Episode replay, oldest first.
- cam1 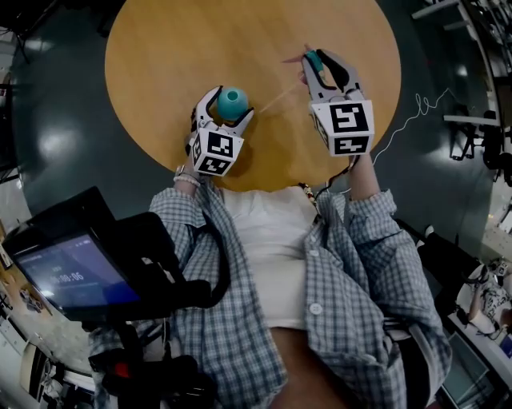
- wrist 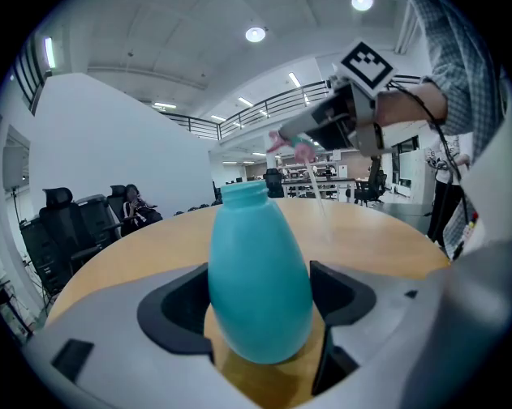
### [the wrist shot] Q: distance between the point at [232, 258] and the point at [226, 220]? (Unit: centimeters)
2.3 cm

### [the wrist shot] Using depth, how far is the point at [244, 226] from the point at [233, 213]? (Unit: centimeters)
1.1 cm

